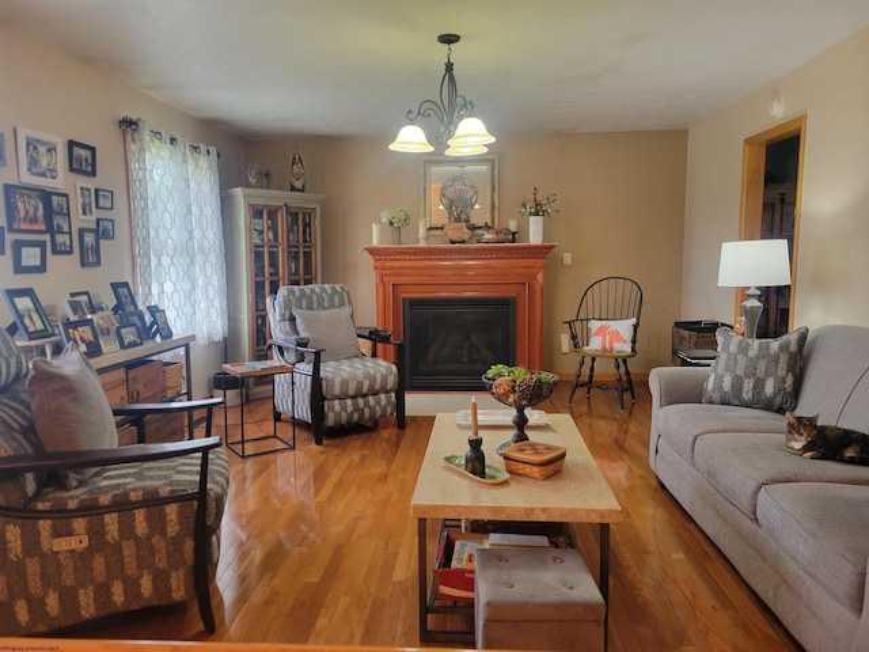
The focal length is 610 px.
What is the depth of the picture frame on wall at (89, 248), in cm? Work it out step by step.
Endpoints: (87, 227), (90, 268)
True size ≈ 24.6 cm
Size in the image = sqrt((90 - 87)^2 + (268 - 227)^2) = 41 px
Depth = focal length * true size / size in the image = 610 * 24.6 / 41 = 366.0 cm
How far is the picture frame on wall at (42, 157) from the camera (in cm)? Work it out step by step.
Endpoints: (39, 131), (39, 185)
True size ≈ 29.0 cm
Size in the image = 185 - 131 = 54 px
Depth = focal length * true size / size in the image = 610 * 29.0 / 54 = 327.6 cm
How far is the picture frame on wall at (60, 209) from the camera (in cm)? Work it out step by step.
Endpoints: (57, 191), (60, 233)
True size ≈ 23.5 cm
Size in the image = sqrt((60 - 57)^2 + (233 - 191)^2) = 42 px
Depth = focal length * true size / size in the image = 610 * 23.5 / 42 = 341.3 cm
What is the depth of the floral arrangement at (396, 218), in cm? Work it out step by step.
Endpoints: (379, 218), (410, 218)
True size ≈ 27.9 cm
Size in the image = 410 - 379 = 31 px
Depth = focal length * true size / size in the image = 610 * 27.9 / 31 = 549.0 cm
